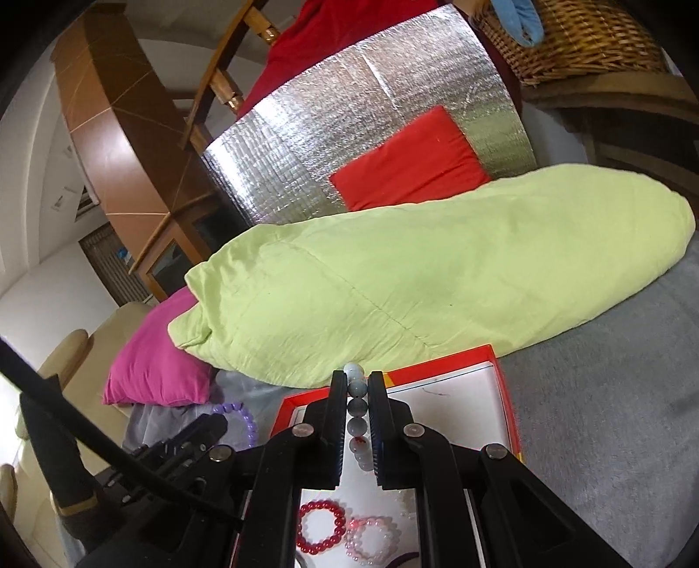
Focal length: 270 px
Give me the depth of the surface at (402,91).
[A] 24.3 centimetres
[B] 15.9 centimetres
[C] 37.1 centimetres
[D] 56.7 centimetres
D
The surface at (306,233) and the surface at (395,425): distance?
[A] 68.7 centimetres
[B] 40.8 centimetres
B
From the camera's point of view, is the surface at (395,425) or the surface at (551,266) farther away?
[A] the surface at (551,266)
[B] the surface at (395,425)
A
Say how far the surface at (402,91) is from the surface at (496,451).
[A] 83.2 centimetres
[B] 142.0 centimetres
A
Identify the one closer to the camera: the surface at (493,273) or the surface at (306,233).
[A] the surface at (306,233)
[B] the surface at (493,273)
B
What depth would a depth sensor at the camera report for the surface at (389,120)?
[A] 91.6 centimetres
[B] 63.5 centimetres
B
